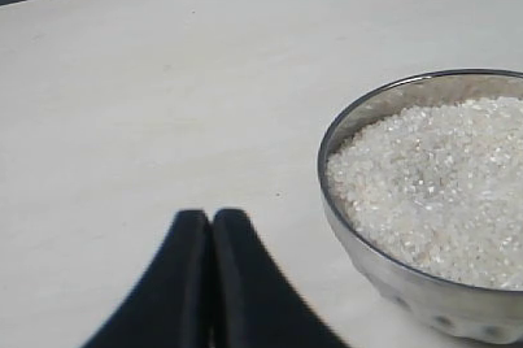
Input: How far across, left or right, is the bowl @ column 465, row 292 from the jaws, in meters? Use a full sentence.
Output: To be in line with the bowl @ column 465, row 292, the fingertips should slide 0.090 meters right.
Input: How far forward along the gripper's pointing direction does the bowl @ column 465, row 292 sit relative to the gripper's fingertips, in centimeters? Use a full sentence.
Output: The approach-axis offset between the TCP and the bowl @ column 465, row 292 is 8.5 centimeters.
